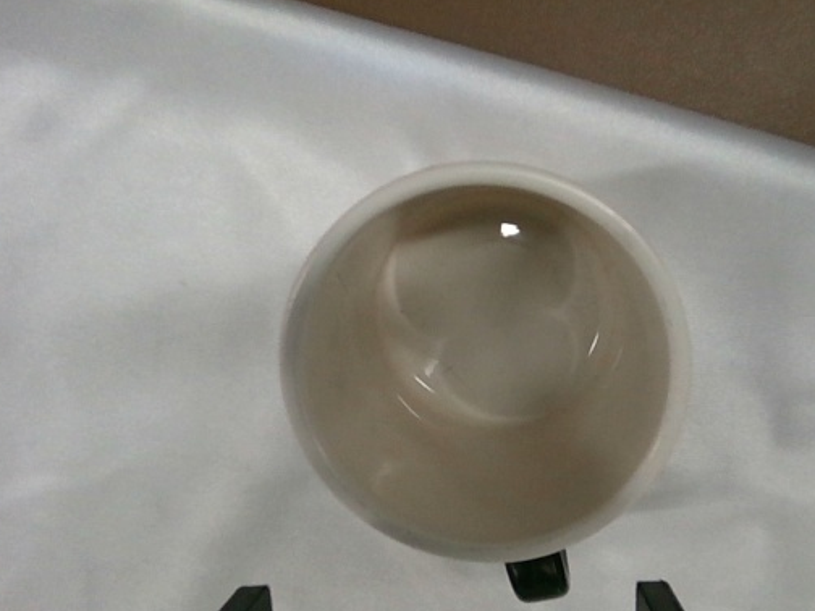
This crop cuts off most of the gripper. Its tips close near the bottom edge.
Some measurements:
Lining up with the cup — what's the left/right and up/down move for the gripper (cm)?
right by 0.8 centimeters and up by 5.8 centimeters
The gripper needs to line up with the white cloth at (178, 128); what side-to-side move does that take (cm)?
left by 10.0 centimeters
Find the depth of the cup. I need it in cm.
23.1 centimeters
Camera frame question: should the TCP go up or down to point at the white cloth?
up
How far forward must the end effector still travel before its fingertips draw level with the white cloth (cm)?
7.0 centimeters
